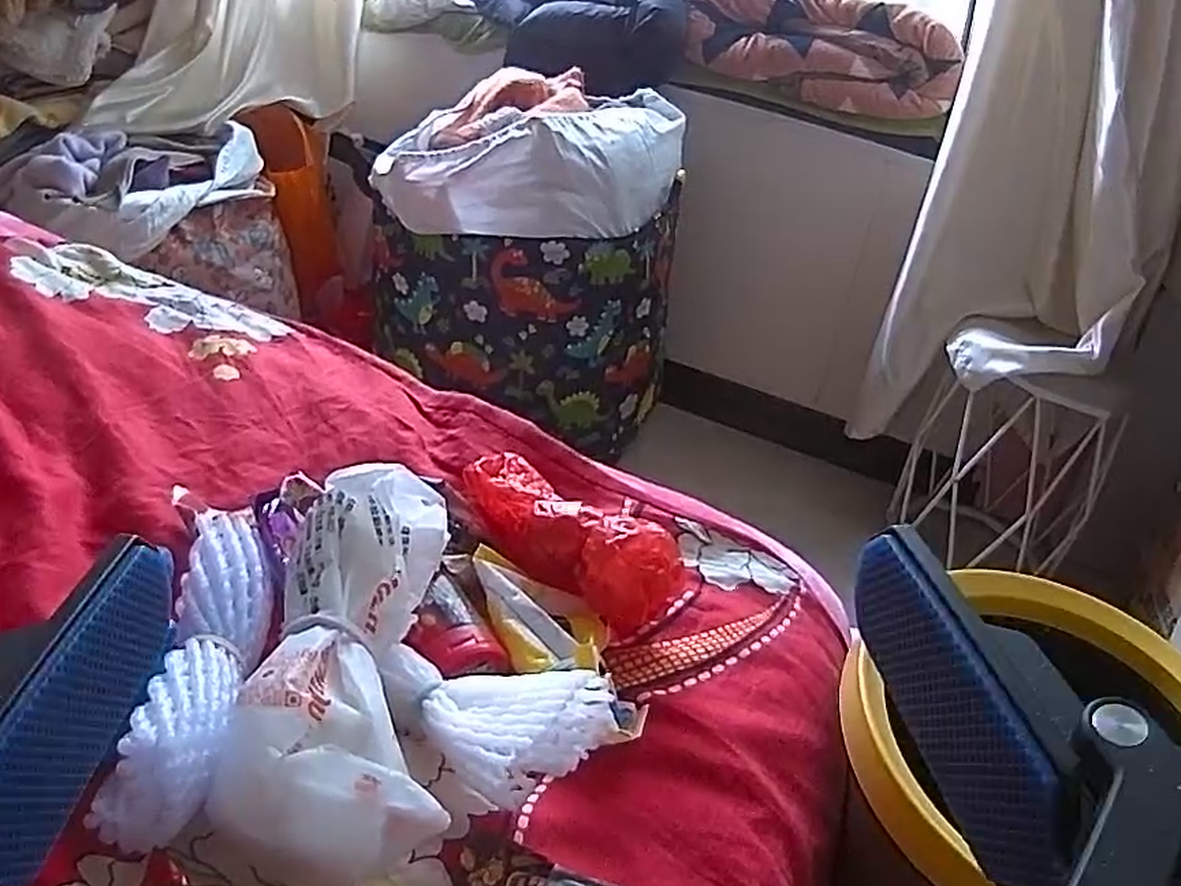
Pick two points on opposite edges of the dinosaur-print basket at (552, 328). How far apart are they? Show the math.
Physical size: about 50.7 cm
Edge pixels: (376, 318), (666, 318)
Size in the image = 666 - 376 = 290 px
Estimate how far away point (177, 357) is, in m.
0.538
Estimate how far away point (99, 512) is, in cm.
37.8
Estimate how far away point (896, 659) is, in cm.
9.4
